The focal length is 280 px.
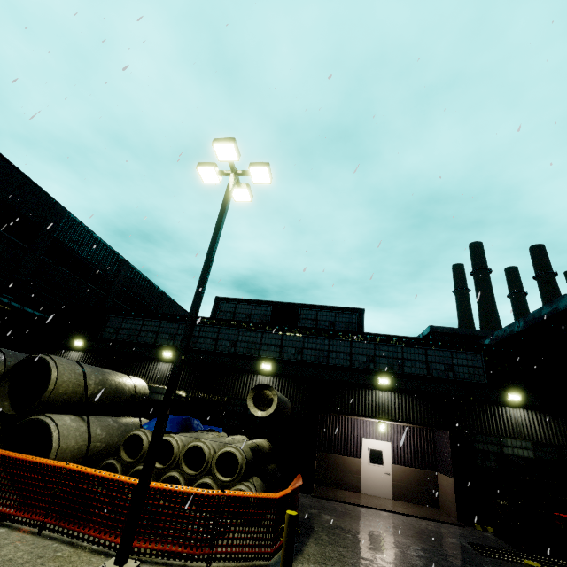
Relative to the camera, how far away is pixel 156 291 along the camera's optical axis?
113ft

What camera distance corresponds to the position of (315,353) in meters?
15.8

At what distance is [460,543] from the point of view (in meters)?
9.39

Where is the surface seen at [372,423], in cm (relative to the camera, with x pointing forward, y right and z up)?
(1552, 487, -769)

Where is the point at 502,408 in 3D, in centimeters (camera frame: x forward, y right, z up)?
(1338, 1035, -592)

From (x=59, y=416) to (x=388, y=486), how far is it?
14702 millimetres

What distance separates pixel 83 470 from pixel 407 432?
48.2 feet

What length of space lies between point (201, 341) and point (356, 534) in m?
11.7

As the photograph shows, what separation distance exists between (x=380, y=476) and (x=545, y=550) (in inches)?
259

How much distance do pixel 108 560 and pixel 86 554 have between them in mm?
492

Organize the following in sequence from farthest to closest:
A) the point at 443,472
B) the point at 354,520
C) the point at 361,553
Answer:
the point at 443,472, the point at 354,520, the point at 361,553

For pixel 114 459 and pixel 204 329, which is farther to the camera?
pixel 204 329

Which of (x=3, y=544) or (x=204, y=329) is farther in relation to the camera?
(x=204, y=329)

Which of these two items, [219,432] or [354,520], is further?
[219,432]

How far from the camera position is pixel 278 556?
6.55 meters

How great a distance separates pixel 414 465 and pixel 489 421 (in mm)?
4286

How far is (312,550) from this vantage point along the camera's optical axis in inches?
281

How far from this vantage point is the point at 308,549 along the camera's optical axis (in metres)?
7.16

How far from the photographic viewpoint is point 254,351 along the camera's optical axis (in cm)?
1625

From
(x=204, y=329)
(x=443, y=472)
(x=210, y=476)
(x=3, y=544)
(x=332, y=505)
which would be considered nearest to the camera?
(x=3, y=544)

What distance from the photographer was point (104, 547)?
18.3 ft

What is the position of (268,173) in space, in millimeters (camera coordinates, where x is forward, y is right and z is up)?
(9047, -466, 3520)

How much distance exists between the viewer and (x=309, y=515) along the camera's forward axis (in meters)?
9.90
